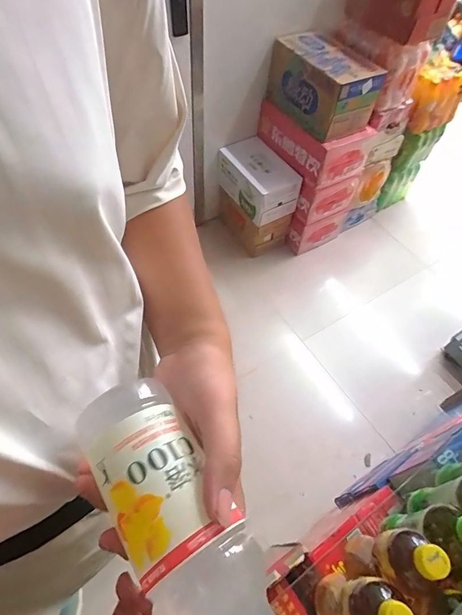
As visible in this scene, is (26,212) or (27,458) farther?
(27,458)

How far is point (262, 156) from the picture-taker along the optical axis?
1604 millimetres

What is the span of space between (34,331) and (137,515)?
0.116 metres

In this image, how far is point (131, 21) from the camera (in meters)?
0.229

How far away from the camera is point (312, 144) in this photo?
1.430 m

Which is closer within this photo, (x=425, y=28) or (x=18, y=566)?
(x=18, y=566)

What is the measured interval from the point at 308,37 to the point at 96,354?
1.536 meters

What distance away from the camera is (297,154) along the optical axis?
1.519m

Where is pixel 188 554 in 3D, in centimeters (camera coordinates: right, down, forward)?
(-2.1, 12.2, 18.8)

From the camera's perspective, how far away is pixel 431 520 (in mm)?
473

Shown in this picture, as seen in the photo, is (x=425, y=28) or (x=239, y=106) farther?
(x=239, y=106)

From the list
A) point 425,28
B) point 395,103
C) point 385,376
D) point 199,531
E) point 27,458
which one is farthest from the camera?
point 385,376

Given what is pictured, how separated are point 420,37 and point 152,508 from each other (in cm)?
174.5

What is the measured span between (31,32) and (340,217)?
172.9 cm

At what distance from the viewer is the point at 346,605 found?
0.438 m

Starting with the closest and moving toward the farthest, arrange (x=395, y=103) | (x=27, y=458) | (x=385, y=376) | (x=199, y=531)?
(x=199, y=531) < (x=27, y=458) < (x=395, y=103) < (x=385, y=376)

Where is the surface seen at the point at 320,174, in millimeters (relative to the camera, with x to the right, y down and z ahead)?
(370, -547, 1535)

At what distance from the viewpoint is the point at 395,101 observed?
57.63 inches

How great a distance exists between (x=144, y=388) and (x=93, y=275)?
82mm

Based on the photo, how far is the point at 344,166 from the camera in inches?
60.46

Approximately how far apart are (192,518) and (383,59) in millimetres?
1656

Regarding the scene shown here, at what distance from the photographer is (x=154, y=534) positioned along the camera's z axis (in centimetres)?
19.5

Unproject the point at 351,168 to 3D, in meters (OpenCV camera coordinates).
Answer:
(0.509, -0.589, 1.577)
